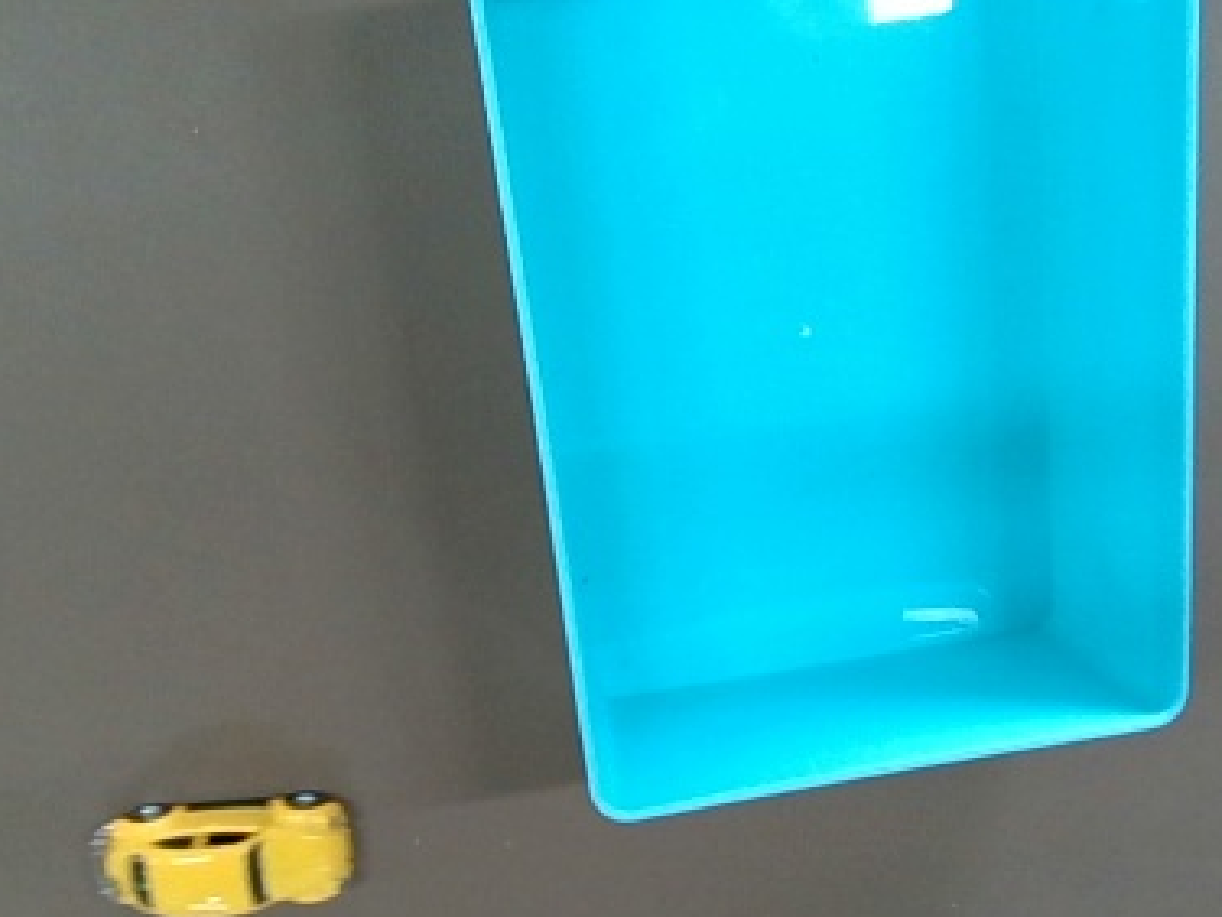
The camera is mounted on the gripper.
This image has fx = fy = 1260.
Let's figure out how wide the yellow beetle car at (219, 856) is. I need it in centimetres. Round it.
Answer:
About 5 centimetres across.
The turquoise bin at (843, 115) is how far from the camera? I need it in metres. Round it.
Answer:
It's 0.51 metres away.
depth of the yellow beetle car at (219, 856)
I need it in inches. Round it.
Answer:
Roughly 21 inches from the viewpoint.
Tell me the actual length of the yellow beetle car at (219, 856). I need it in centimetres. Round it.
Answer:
Around 11 centimetres long.
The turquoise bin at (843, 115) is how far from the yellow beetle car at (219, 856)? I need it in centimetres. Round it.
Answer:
Somewhere around 40 centimetres.
